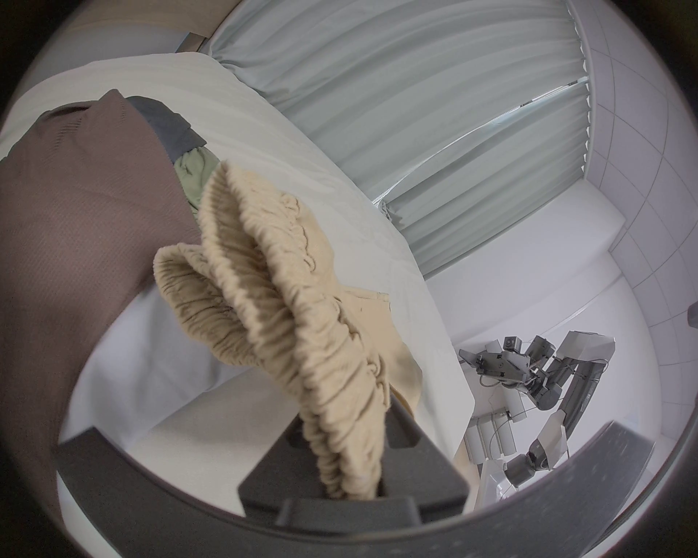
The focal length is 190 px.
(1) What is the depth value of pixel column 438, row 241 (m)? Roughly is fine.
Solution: 1.78 meters
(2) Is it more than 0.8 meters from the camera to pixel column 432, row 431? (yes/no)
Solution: No
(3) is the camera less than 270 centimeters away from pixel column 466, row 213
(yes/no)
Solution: Yes
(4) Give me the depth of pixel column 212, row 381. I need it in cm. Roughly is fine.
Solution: 12 centimeters
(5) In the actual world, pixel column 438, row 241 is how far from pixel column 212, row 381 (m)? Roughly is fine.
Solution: 2.01 meters
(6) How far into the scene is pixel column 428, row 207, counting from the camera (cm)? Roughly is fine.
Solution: 145 centimeters
